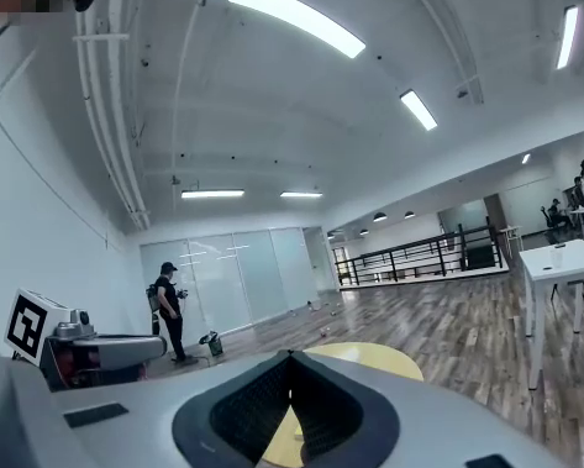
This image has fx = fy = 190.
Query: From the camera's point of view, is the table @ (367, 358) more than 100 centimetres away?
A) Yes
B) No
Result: B
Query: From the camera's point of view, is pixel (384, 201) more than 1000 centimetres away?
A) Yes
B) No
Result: B
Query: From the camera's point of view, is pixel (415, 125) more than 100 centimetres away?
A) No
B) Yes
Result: B
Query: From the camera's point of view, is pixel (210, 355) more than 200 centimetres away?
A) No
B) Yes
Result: B
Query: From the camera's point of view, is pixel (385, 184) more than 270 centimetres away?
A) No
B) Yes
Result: B
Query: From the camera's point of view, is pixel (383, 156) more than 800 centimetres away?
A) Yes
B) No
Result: B
